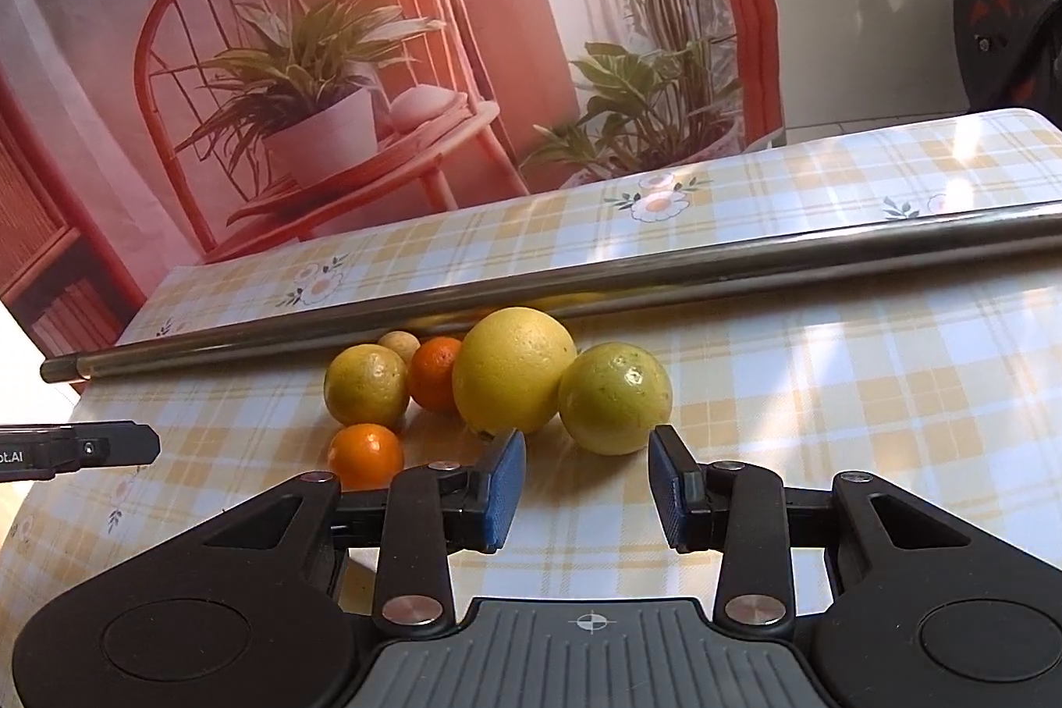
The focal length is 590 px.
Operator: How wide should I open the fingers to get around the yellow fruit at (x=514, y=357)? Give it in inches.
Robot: 1.9 in
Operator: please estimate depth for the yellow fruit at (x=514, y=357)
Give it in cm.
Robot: 24.5 cm
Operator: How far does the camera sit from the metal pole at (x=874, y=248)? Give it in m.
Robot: 0.265 m
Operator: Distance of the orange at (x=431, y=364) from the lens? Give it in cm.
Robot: 27.7 cm
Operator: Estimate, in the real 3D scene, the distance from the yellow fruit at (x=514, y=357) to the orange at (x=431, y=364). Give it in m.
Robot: 0.055 m
